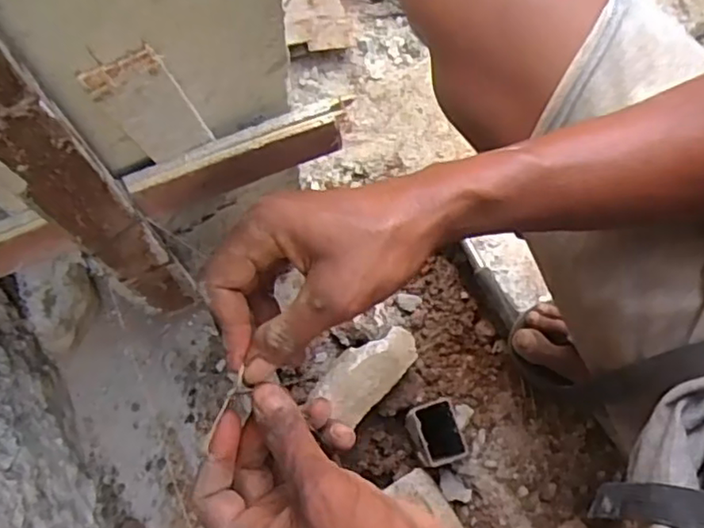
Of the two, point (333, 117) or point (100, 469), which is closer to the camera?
point (333, 117)

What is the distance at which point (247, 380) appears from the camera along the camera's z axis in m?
0.34

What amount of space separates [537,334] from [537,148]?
35.4cm

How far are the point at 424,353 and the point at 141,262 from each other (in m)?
0.39

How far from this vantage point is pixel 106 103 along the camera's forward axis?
297 millimetres

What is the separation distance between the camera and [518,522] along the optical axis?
0.67m

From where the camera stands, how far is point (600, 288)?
1.442ft

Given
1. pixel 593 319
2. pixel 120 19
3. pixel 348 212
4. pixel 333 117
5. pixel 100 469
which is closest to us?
pixel 120 19

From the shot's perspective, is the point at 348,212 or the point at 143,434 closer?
the point at 348,212

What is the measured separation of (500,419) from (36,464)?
448mm

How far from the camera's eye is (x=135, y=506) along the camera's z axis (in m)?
0.62

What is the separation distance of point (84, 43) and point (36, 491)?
0.37m

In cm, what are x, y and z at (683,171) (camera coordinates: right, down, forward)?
(17.6, -4.9, 33.7)

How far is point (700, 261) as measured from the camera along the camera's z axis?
39.6cm

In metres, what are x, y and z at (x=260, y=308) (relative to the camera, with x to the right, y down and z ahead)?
(-0.054, 0.026, 0.375)

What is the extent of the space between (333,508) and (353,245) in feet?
0.42

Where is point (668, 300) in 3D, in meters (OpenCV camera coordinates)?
(0.207, 0.024, 0.414)

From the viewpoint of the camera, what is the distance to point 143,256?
0.41m

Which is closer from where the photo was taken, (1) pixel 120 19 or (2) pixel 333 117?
(1) pixel 120 19

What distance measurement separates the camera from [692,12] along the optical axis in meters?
0.80

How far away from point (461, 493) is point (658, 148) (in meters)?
0.47

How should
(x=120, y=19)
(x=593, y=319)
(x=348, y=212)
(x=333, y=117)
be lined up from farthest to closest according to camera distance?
(x=593, y=319) → (x=333, y=117) → (x=348, y=212) → (x=120, y=19)

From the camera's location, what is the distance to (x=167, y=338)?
656mm
